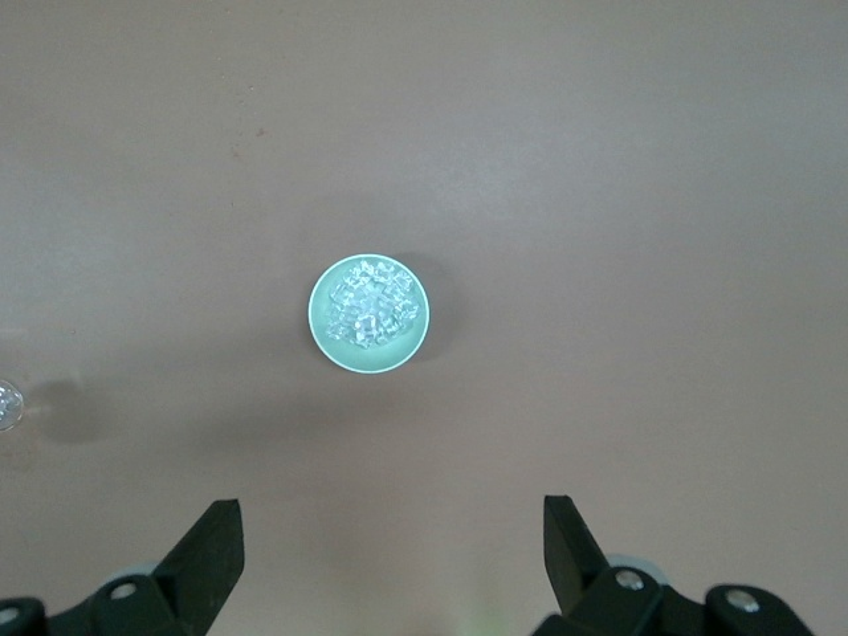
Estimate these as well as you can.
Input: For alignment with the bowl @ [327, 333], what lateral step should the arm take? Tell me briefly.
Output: 0.10 m to the left, more or less.
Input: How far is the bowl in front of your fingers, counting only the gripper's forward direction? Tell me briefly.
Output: About 0.43 m along the axis.
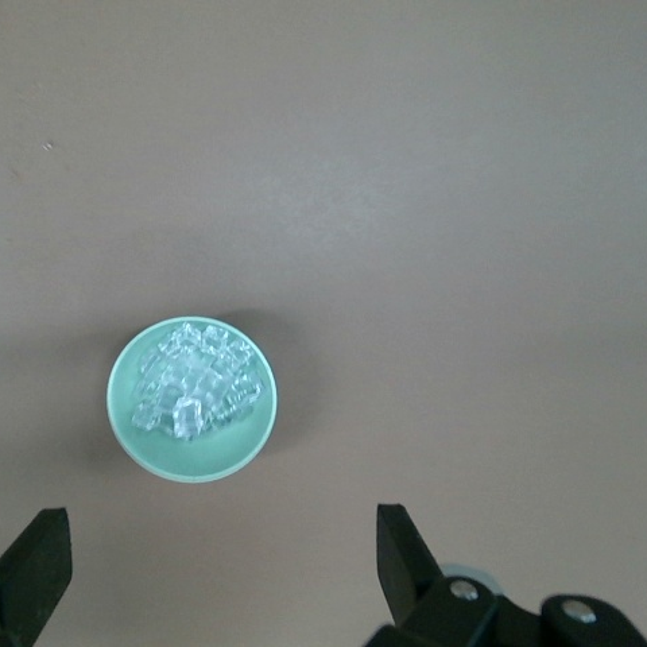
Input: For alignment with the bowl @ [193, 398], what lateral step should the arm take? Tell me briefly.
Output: 0.04 m to the left, more or less.
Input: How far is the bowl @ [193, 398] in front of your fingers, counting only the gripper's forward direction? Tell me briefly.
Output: About 0.27 m along the axis.
